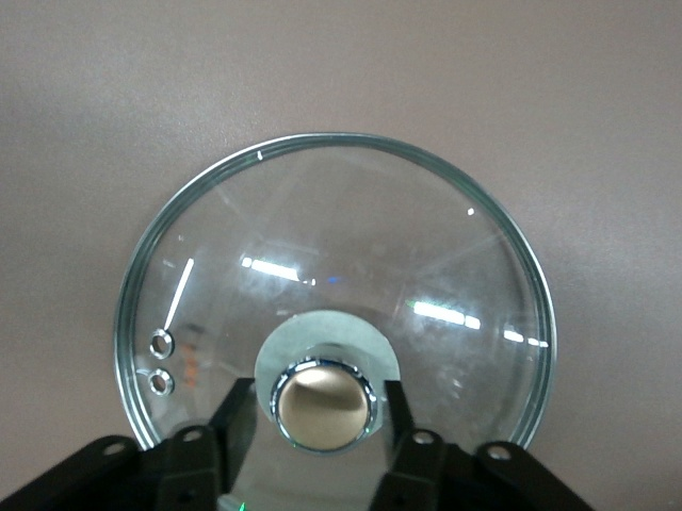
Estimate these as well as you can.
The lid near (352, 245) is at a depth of 22 cm.
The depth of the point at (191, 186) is 22 cm.
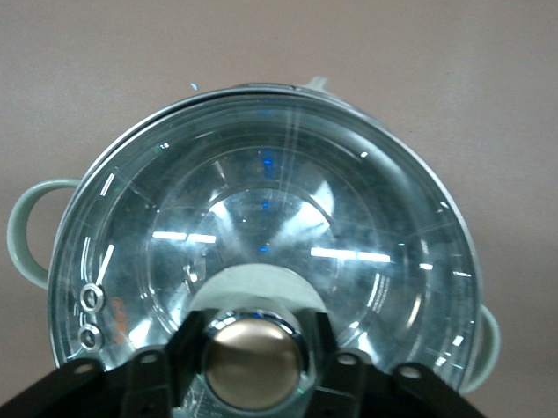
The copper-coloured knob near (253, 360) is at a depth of 13 cm.
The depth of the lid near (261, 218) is 22 cm.
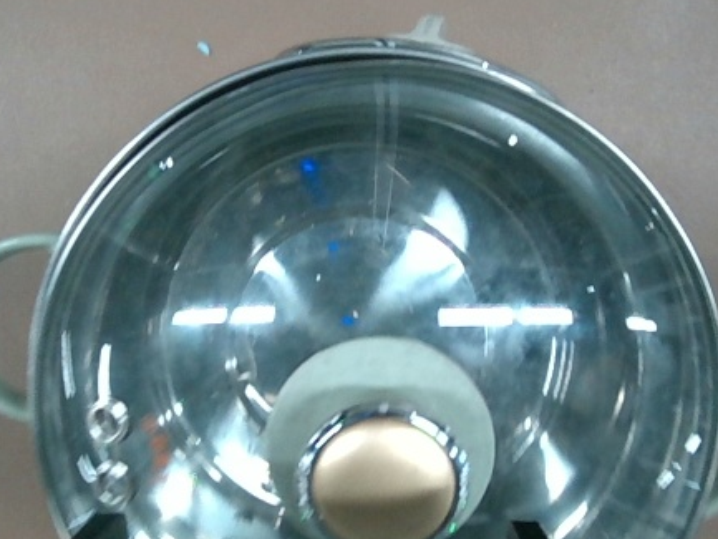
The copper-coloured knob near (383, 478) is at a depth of 17 cm.
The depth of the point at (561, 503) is 25 cm.
